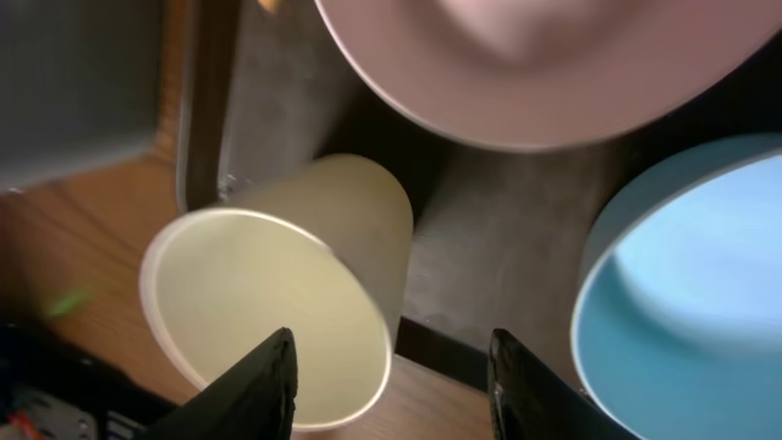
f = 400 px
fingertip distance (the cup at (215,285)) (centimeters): 6.8
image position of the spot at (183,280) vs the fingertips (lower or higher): higher
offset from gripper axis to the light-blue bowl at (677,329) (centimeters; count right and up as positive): 12.4, -4.2
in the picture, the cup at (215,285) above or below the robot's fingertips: above
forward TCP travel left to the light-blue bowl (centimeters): 6.2
